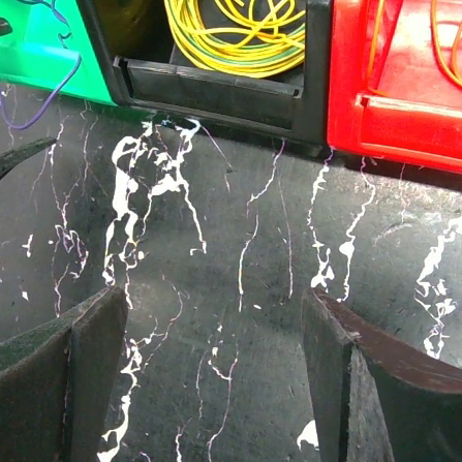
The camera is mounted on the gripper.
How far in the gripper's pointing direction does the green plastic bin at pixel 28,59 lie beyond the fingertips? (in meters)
0.164
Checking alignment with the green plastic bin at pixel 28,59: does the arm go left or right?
left
